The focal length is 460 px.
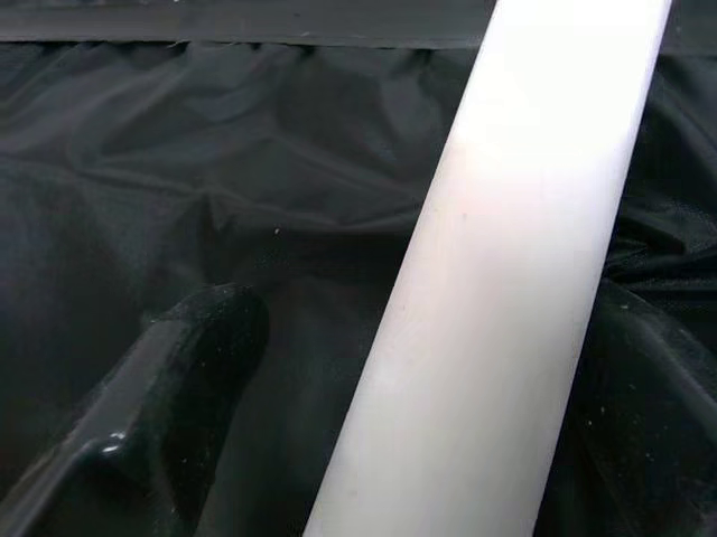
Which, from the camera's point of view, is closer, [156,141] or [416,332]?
[416,332]

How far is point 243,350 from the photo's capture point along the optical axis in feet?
0.29

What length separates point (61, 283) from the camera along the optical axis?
0.443 ft

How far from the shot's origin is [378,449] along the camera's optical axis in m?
0.08

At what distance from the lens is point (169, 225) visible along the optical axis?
0.435 feet

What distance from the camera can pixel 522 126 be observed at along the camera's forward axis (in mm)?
90

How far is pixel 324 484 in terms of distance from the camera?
0.266 ft

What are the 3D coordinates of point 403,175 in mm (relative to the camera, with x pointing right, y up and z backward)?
(11, 24, -122)

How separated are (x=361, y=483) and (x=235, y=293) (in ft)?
0.14

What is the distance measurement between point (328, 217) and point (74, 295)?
3.12 inches

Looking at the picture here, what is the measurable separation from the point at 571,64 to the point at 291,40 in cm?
9.4

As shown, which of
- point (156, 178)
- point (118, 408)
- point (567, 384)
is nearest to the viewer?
point (118, 408)

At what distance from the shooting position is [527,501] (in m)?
0.07

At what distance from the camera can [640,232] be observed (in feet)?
0.33

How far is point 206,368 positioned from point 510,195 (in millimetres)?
61

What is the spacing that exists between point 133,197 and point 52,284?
0.04 metres

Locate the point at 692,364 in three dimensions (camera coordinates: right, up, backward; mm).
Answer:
(45, -14, -63)

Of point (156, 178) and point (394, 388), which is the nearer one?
point (394, 388)

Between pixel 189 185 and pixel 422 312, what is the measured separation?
88 mm

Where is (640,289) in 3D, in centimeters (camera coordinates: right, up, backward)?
(6.0, -0.5, -9.8)

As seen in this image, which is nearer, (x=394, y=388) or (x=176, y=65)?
(x=394, y=388)

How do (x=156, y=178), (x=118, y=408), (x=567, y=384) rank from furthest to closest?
(x=156, y=178), (x=567, y=384), (x=118, y=408)

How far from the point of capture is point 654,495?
6.4 cm
